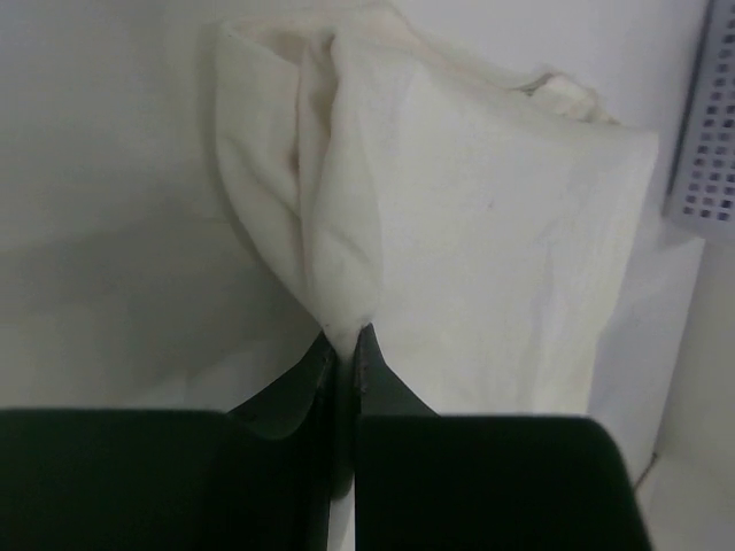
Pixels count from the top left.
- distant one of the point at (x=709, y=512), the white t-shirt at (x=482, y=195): The point at (x=709, y=512)
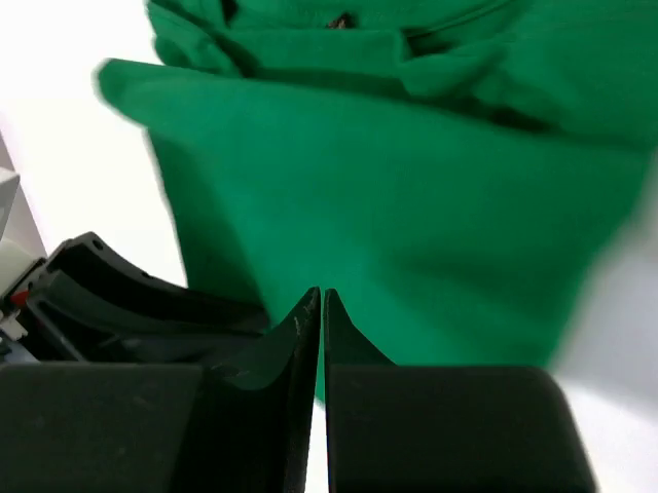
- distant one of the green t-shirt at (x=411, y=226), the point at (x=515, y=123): The green t-shirt at (x=411, y=226)
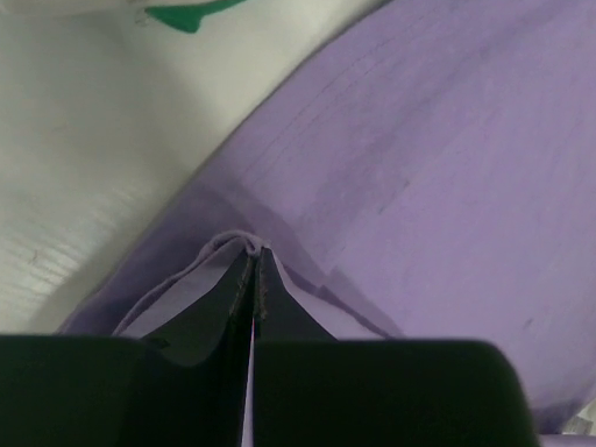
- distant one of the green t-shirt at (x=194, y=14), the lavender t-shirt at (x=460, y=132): The lavender t-shirt
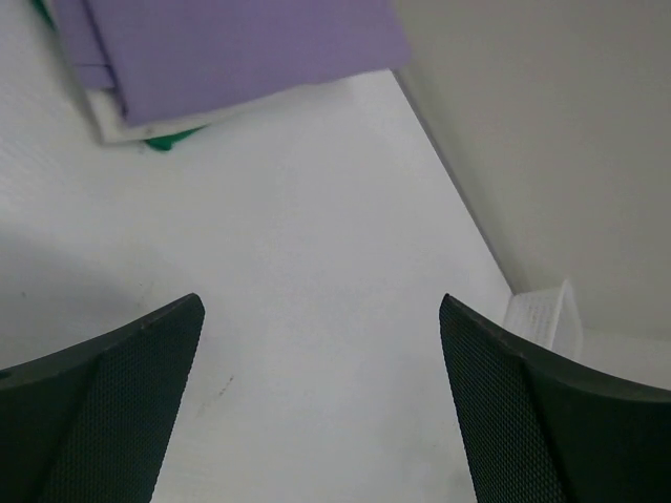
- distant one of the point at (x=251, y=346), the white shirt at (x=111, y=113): The point at (x=251, y=346)
